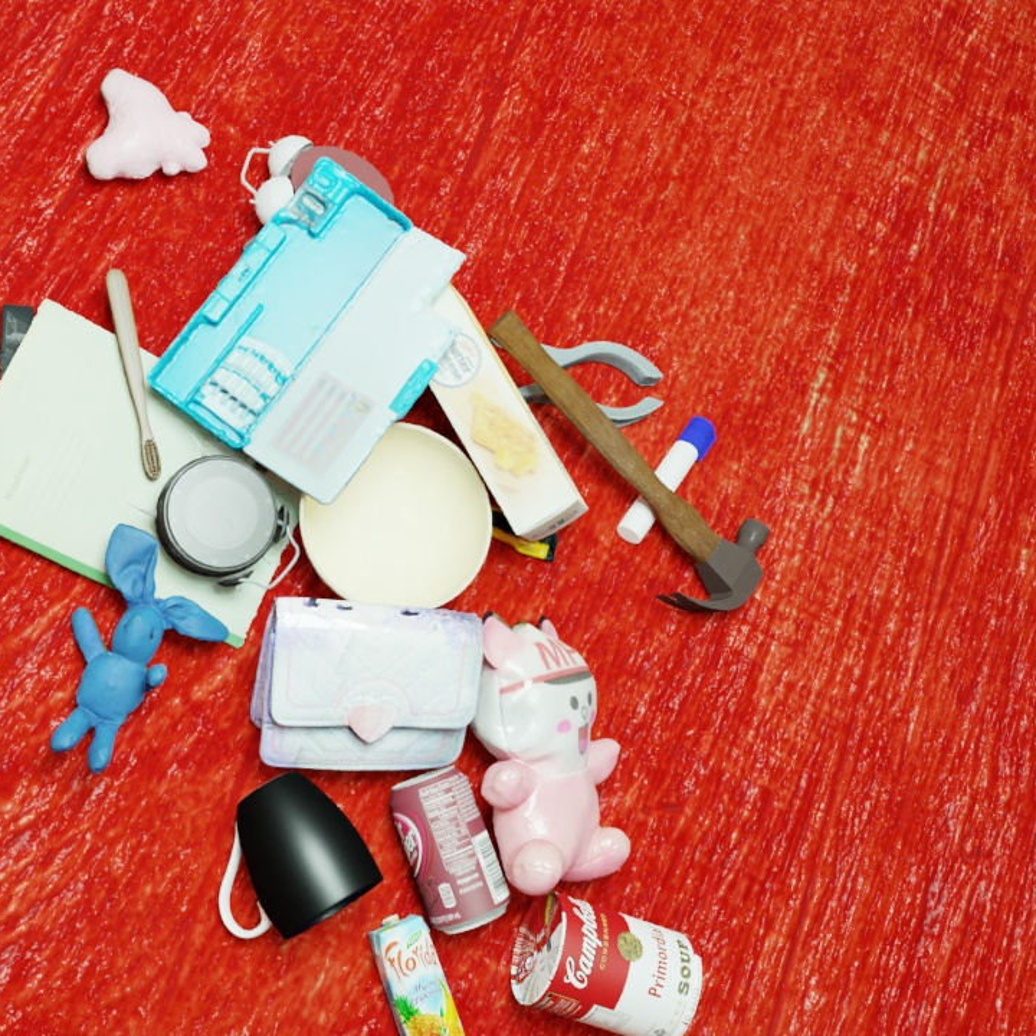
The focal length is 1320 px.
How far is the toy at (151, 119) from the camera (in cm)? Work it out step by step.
Edges: (90, 143), (209, 143)
Actual span ~ 9.6 cm
Span in the image = 209 - 90 = 119 px
Distance = focal length * actual span / span in the image = 1320 * 9.6 / 119 = 106.5 cm
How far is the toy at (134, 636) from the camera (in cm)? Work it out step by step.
Edges: (191, 600), (51, 749)
Actual span ~ 14.9 cm
Span in the image = sqrt((191 - 51)**2 + (749 - 600)**2) = 204 px
Distance = focal length * actual span / span in the image = 1320 * 14.9 / 204 = 96.4 cm
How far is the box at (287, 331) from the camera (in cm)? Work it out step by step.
Edges: (409, 219), (234, 449)
Actual span ~ 22.3 cm
Span in the image = sqrt((409 - 234)**2 + (449 - 219)**2) = 289 px
Distance = focal length * actual span / span in the image = 1320 * 22.3 / 289 = 101.9 cm
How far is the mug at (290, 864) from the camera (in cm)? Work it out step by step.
Edges: (221, 916), (357, 830)
Actual span ~ 11.7 cm
Span in the image = sqrt((357 - 221)**2 + (916 - 830)**2) = 161 px
Distance = focal length * actual span / span in the image = 1320 * 11.7 / 161 = 95.9 cm
